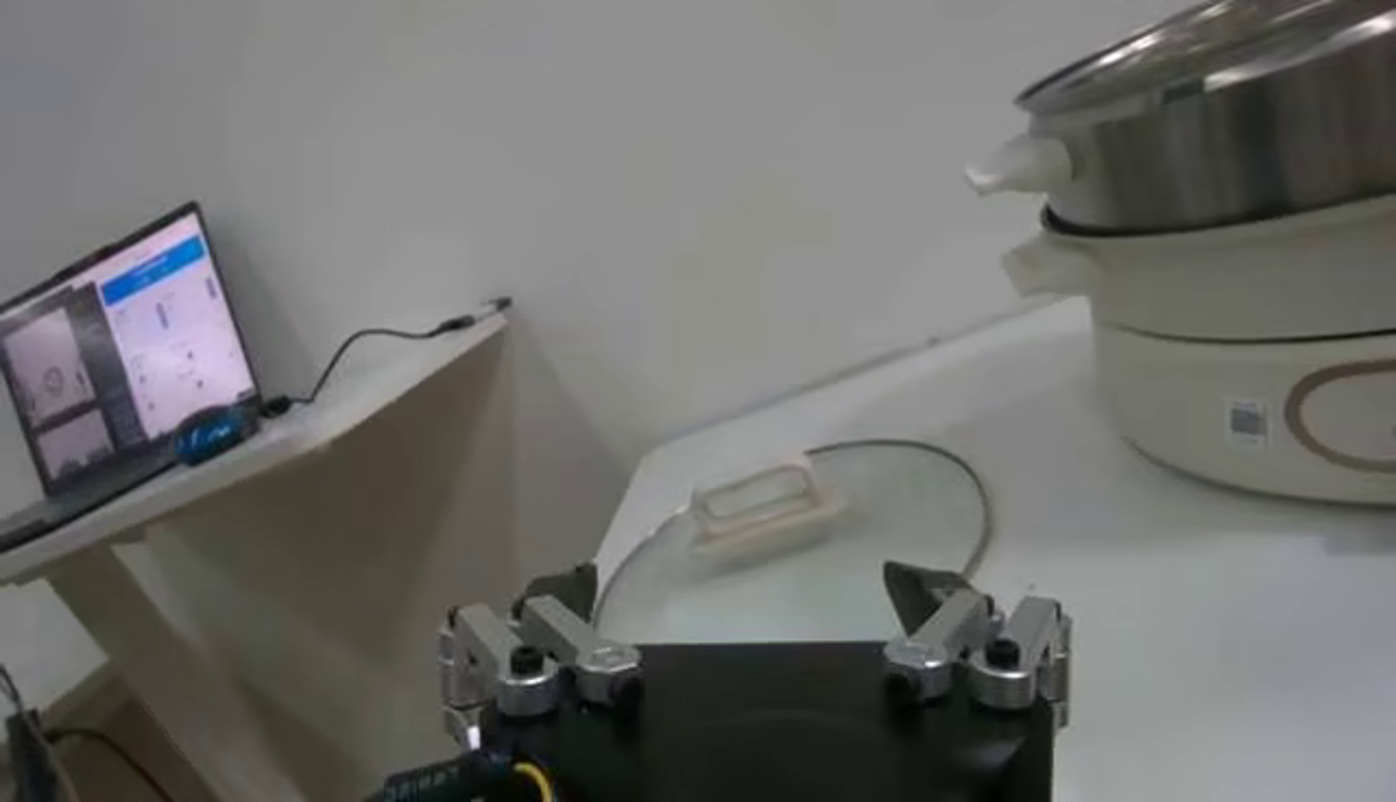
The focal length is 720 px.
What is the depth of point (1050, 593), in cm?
35.7
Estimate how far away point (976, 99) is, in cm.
65.7
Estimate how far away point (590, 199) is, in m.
0.736
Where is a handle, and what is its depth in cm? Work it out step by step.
Location: (1050, 266)
Edge pixels: (1050, 236), (1052, 292)
Apparent size = √((1052 − 1050)² + (292 − 236)²) = 56 px
Physical size ≈ 3.1 cm
Depth = focal length × physical size ÷ apparent size = 720 × 3.1 ÷ 56 = 39.9 cm
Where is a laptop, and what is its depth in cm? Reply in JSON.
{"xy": [123, 354], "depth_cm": 81.9}
